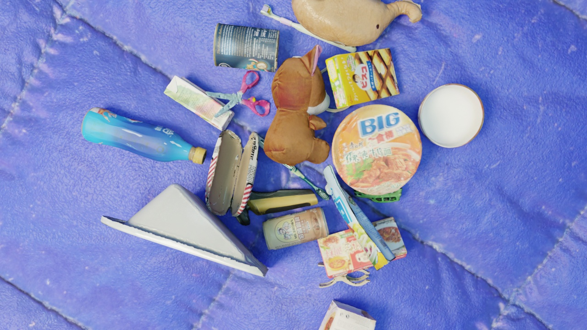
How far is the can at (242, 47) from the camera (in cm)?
74.9
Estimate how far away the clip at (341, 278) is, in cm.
80.9
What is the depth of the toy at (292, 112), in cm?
73.3
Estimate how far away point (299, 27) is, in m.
0.765
